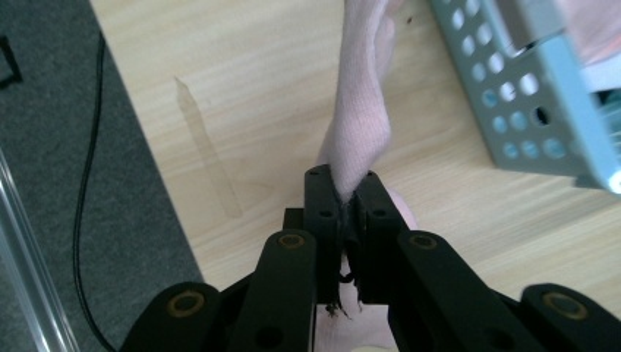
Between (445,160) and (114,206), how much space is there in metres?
0.847

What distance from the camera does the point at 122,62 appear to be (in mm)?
187

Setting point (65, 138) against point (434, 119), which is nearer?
point (434, 119)

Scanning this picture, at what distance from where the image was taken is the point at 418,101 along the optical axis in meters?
0.191

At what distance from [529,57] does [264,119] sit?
13.3 cm

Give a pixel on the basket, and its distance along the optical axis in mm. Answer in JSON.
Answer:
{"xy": [513, 88], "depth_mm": 148}

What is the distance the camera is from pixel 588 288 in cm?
19.7

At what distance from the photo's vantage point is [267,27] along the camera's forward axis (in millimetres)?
188

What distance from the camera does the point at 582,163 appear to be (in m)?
0.127

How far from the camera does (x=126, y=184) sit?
0.802 metres

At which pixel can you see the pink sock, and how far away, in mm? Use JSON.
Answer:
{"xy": [361, 125], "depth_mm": 93}

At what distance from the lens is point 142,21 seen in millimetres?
186

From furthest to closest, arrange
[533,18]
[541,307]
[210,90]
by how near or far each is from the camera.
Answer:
[210,90], [533,18], [541,307]

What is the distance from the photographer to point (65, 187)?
800 mm

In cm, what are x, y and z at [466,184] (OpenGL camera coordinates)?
(9.5, -0.5, -19.3)

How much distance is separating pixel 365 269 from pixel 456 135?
0.463 ft

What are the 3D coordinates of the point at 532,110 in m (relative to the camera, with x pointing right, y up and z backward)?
(0.100, 0.029, -0.142)

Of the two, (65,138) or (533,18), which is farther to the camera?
(65,138)

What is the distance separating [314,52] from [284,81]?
25 millimetres
